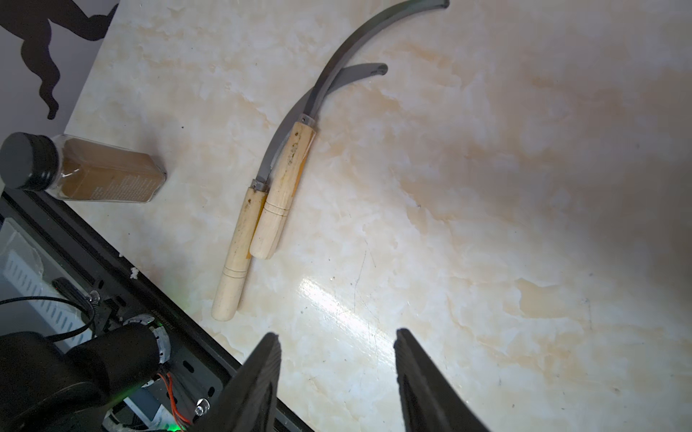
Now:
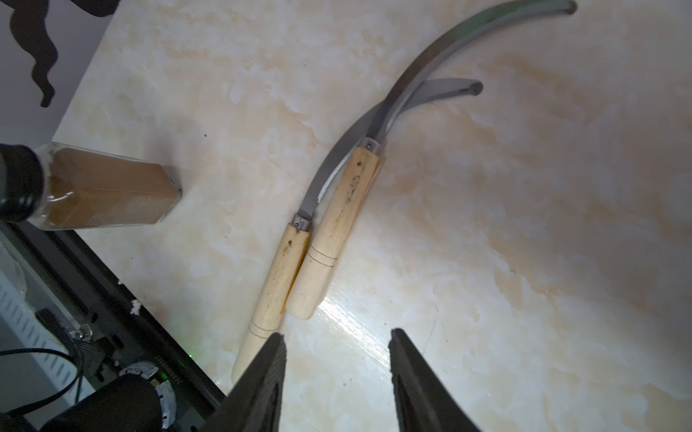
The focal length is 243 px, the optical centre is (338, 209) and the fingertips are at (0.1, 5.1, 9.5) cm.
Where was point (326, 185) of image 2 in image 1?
[276, 155]
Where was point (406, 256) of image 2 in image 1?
[341, 204]
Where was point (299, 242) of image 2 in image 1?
[256, 200]
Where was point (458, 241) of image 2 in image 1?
[378, 188]
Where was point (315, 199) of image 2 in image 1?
[268, 167]
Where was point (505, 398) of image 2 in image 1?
[420, 305]
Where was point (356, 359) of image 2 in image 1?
[309, 290]
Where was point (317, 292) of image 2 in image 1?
[272, 236]
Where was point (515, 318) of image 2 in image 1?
[423, 242]
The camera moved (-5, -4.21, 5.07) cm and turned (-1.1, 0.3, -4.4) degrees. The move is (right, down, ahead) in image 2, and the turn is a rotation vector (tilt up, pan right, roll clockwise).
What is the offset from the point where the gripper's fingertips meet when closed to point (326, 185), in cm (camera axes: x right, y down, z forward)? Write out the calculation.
Match in image 1: (276, 155)
Lens distortion: small
Corrected for the turn = (276, 155) rotated by (1.1, -0.3, 4.4) degrees = (279, 145)
Disparity in x = 279 - 326 = -47 px
Pixels from centre = 279 - 338 = -59 px
Depth = (focal length * move right - pixels from centre * move ahead) / disparity = (243 * (-5) - (-59) * 5.07) / (-47) = (-1215 - (-299.13)) / (-47) = -915.87 / (-47) = 19.5 cm
Right of the camera = (x - centre x) * depth / focal length = (326 - 338) * 19.5 / 243 = -1.0 cm
Down from the camera = (y - centre y) * depth / focal length = (185 - 209) * 19.5 / 243 = -1.9 cm
Offset = (right, down, depth) - fingertips = (-1.0, -1.9, 19.5) - (0.1, 5.1, 9.5) = (-1.1, -7.0, 10.0) cm
Between the fingers? no
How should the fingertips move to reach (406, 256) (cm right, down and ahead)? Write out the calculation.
Match in image 1: (341, 204)
Lens distortion: small
Corrected for the turn = (341, 204) rotated by (1.1, -0.3, 4.4) degrees = (340, 200)
Disparity in x = 340 - 406 = -66 px
Pixels from centre = 340 - 338 = 2 px
Depth = (focal length * move right - pixels from centre * move ahead) / disparity = (243 * (-5) - 2 * 5.07) / (-66) = (-1215 - 10.14) / (-66) = -1225.14 / (-66) = 18.6 cm
Right of the camera ≈ 5.2 cm
Down from the camera ≈ 3.3 cm
Offset = (right, down, depth) - fingertips = (5.2, 3.3, 18.6) - (0.1, 5.1, 9.5) = (5.1, -1.8, 9.1) cm
Between the fingers? no
